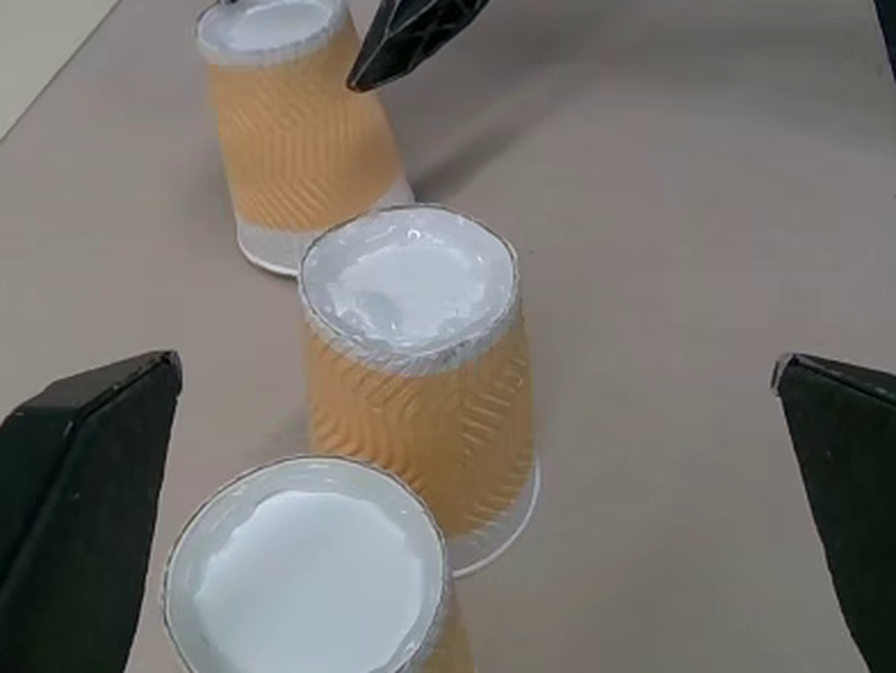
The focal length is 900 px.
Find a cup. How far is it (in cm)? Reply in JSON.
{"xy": [418, 375], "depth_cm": 20.2}
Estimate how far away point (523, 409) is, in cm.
23.1
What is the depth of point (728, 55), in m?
0.41
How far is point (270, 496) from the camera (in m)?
0.17
